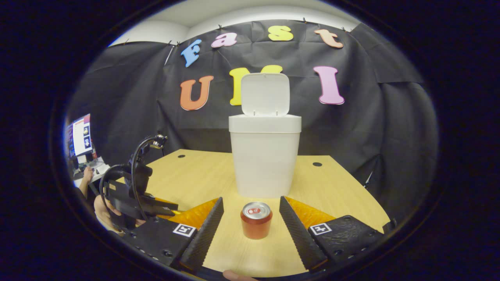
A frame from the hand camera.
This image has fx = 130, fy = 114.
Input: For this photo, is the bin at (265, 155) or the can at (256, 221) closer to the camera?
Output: the can
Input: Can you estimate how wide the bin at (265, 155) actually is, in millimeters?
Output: 183 millimeters
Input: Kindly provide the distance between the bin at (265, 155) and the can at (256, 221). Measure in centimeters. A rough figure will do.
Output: 19 centimeters
